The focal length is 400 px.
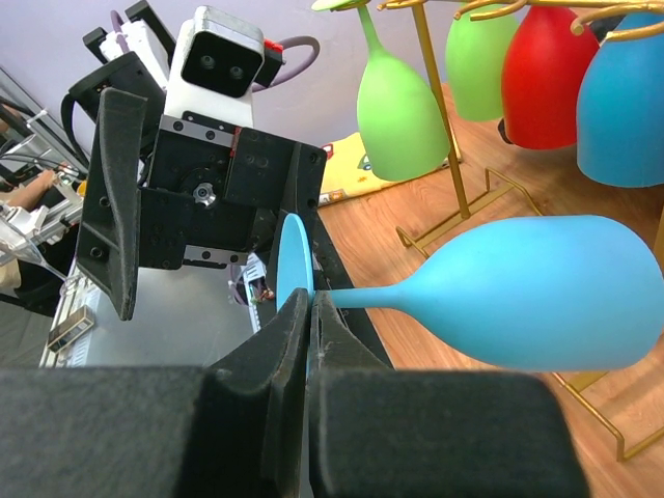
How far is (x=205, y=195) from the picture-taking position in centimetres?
27.0

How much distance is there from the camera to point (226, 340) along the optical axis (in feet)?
2.01

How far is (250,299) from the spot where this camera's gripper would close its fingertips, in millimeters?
520

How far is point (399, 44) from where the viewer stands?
0.80m

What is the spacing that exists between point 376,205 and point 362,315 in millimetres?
211

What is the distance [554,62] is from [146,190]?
12.27 inches

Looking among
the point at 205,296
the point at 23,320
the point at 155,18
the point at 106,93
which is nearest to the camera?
the point at 106,93

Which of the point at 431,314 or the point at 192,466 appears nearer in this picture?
the point at 192,466

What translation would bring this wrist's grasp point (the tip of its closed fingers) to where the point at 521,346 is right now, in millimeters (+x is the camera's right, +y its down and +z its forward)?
(88, 23, 21)

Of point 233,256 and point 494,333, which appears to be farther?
point 233,256

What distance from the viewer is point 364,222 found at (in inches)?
25.90

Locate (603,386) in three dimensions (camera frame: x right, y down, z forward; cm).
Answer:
(25.2, 12.9, 36.7)

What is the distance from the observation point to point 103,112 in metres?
0.20

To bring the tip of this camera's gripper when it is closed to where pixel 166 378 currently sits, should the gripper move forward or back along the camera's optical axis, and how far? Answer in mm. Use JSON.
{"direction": "back", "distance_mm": 116}

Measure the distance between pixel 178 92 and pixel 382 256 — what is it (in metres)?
0.40

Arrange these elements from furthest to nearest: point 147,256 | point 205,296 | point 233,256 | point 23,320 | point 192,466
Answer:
point 23,320
point 205,296
point 233,256
point 147,256
point 192,466

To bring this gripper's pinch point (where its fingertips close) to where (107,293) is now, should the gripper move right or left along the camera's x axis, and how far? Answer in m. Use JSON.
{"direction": "left", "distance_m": 0.106}

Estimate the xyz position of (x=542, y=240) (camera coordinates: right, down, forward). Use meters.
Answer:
(0.096, -0.003, 0.181)

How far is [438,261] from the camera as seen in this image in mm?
190

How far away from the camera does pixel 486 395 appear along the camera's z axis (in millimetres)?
32

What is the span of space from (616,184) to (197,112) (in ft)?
0.99

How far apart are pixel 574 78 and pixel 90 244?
359 mm

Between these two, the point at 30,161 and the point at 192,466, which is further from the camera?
the point at 30,161

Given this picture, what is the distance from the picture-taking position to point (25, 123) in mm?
689

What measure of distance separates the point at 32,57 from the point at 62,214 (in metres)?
0.74

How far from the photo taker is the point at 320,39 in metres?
0.76

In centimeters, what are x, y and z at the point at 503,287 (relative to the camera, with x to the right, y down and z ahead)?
(7.4, 1.8, 17.1)
